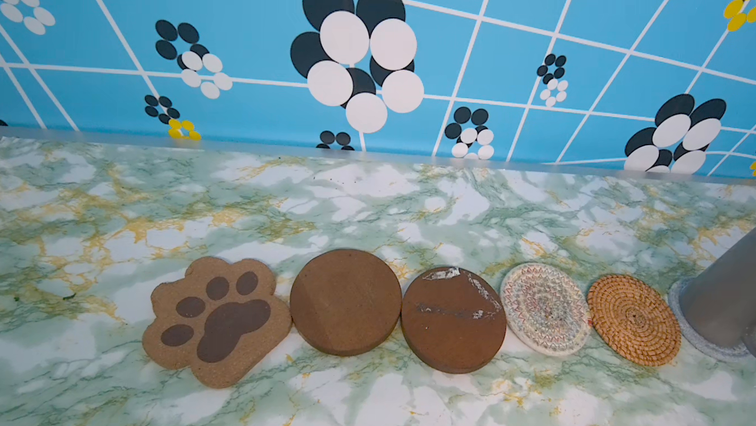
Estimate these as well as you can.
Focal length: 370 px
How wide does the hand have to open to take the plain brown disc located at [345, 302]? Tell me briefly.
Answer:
Best guess: 107 mm.
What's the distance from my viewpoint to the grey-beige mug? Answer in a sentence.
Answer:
That's 361 mm.
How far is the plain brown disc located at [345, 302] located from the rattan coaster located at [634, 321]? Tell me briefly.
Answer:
roughly 318 mm
